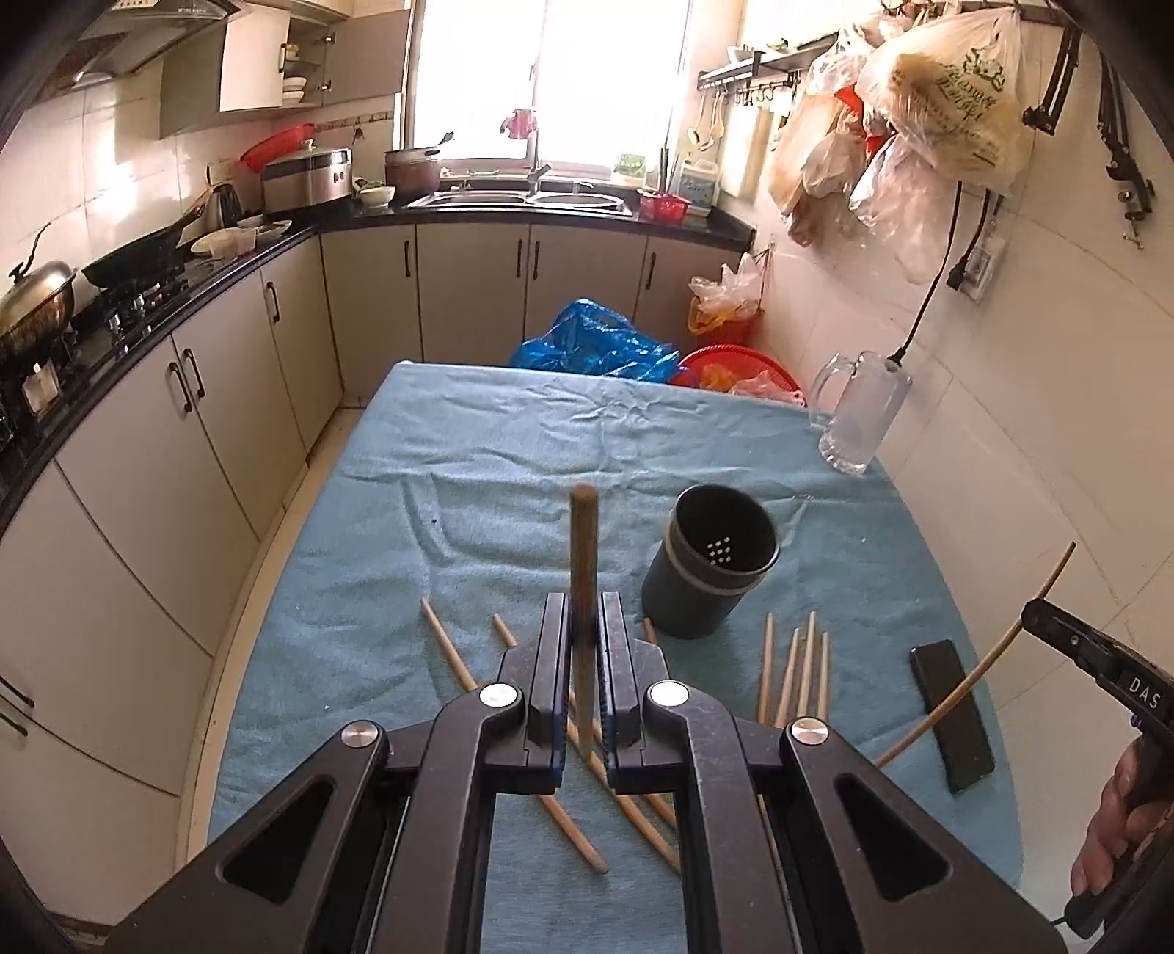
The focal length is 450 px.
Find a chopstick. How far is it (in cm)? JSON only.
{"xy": [462, 674], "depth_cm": 29.6}
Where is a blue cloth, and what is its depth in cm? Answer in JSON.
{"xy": [442, 498], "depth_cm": 41.9}
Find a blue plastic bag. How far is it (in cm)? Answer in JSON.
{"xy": [588, 339], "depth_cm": 92.7}
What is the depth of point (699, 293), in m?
1.211
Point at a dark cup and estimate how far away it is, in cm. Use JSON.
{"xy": [719, 544], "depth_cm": 34.0}
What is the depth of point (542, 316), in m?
1.448
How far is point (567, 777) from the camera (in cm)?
25.6
